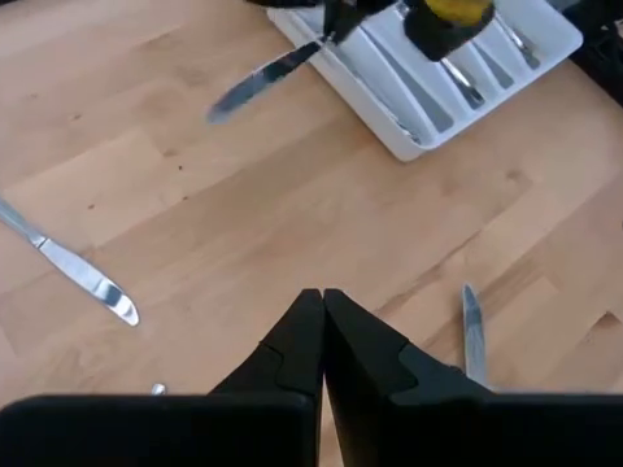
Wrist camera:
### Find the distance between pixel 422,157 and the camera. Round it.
19 inches.

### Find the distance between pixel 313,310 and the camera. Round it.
4 inches.

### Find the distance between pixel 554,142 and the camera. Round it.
21 inches.

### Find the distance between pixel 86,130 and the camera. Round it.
15 inches.

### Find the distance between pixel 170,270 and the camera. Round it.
14 inches.

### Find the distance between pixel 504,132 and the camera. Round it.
20 inches.

